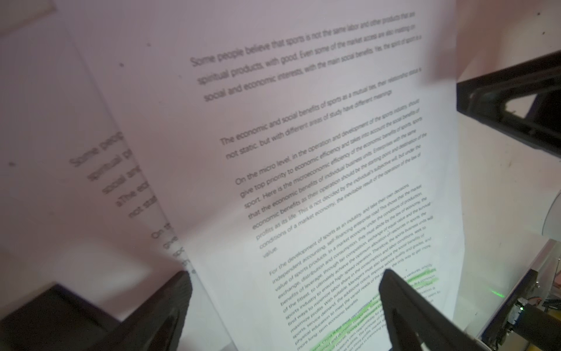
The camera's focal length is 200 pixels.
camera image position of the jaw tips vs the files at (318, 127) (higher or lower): Lower.
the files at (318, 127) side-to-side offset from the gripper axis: 2.2 centimeters to the right.
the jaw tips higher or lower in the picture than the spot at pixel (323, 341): Higher.
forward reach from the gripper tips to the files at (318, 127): 4.7 centimeters.
